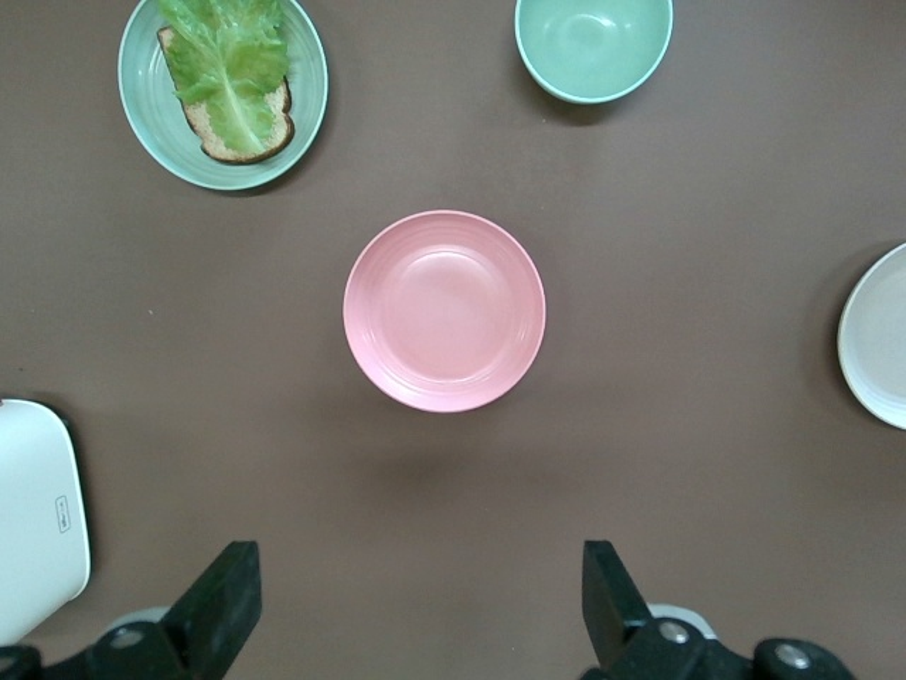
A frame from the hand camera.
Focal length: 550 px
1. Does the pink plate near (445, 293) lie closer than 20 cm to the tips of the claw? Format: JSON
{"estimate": false}
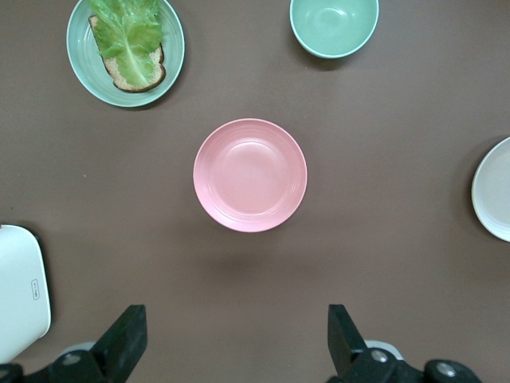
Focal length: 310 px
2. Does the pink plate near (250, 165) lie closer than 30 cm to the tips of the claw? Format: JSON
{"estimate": false}
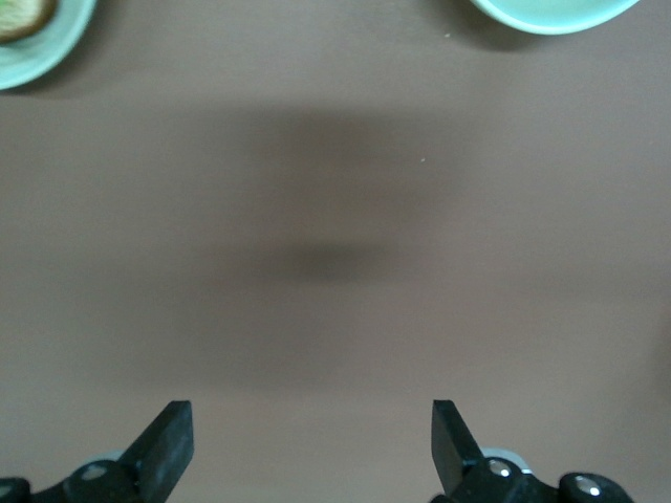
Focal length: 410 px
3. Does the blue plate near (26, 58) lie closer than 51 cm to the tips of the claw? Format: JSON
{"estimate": true}
